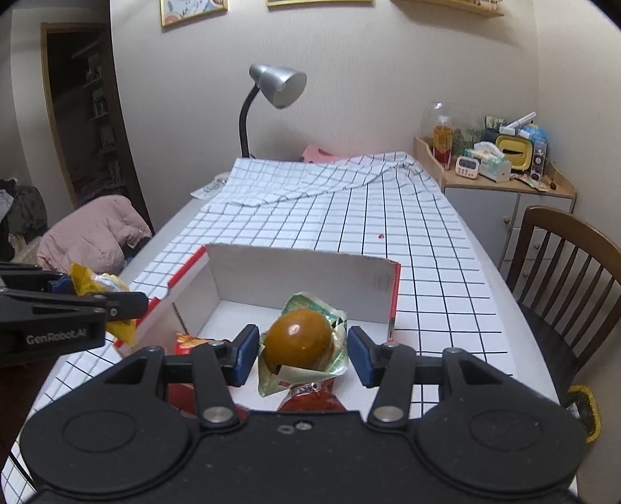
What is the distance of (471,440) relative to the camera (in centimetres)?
4.3

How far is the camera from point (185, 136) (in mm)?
1091

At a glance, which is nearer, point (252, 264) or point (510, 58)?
point (252, 264)

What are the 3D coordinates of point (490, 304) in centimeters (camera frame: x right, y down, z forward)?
(30.3, 6.6, 40.2)

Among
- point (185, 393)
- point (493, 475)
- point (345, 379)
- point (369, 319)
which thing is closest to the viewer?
point (493, 475)

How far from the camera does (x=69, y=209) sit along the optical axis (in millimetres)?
1653

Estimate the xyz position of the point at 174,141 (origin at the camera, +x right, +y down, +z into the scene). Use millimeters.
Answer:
(-579, -542, 1105)

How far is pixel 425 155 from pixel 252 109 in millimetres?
679

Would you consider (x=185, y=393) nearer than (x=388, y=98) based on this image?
Yes

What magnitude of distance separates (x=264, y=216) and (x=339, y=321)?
0.602 metres

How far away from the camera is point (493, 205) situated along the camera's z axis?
78.6 cm

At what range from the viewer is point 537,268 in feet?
2.314

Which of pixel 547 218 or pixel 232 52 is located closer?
pixel 547 218

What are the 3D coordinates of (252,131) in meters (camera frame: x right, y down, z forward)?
(-0.213, -0.537, 1.073)

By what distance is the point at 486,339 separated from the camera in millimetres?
348

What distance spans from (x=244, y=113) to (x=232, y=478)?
1018 mm

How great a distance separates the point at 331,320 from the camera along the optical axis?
15.6cm

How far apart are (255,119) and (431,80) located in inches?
28.27

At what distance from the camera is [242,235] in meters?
0.657

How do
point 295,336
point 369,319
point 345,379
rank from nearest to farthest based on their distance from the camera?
1. point 295,336
2. point 345,379
3. point 369,319

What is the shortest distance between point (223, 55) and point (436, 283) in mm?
1100

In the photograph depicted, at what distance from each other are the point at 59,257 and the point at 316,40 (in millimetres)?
1299

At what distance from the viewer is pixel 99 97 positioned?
7.024 feet
